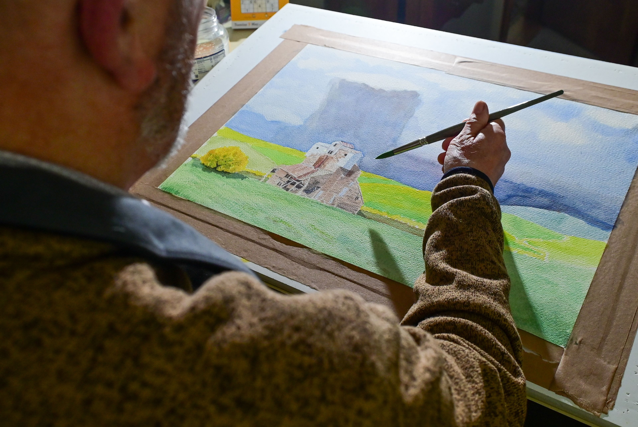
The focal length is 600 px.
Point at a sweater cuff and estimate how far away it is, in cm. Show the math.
Pixel: (469, 172)
Endpoints: (445, 172), (490, 179)
Apparent size = √((490 - 445)² + (179 - 172)²) = 46 px
Actual size ≈ 5.5 cm
Depth = focal length × actual size / apparent size = 600 × 5.5 / 46 = 71.7 cm
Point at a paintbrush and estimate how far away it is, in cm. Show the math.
Pixel: (462, 125)
Endpoints: (378, 158), (561, 92)
Apparent size = √((561 - 378)² + (158 - 92)²) = 195 px
Actual size ≈ 26.3 cm
Depth = focal length × actual size / apparent size = 600 × 26.3 / 195 = 80.9 cm
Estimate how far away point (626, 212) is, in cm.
73.1
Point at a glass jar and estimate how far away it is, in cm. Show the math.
Pixel: (209, 44)
Endpoints: (196, 82), (214, 9)
Apparent size = √((214 - 196)² + (82 - 9)²) = 75 px
Actual size ≈ 12.9 cm
Depth = focal length × actual size / apparent size = 600 × 12.9 / 75 = 103.2 cm
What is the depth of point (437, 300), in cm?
59.9
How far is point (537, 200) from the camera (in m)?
0.760
